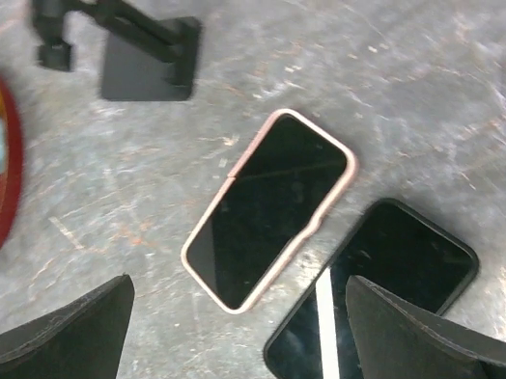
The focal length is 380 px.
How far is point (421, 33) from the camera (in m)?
0.240
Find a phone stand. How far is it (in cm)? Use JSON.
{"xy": [152, 55], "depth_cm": 29.5}
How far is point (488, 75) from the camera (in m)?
0.222
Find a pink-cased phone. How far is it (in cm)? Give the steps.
Position in the image: (289, 251)
Edges: (207, 292), (323, 130)
Size in pixels = √((323 − 207)² + (292 − 130)²) = 199 px
Physical size ≈ 15.1 cm
Depth = focal length × physical size / size in pixels = 380 × 15.1 / 199 = 28.8 cm
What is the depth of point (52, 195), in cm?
42.2
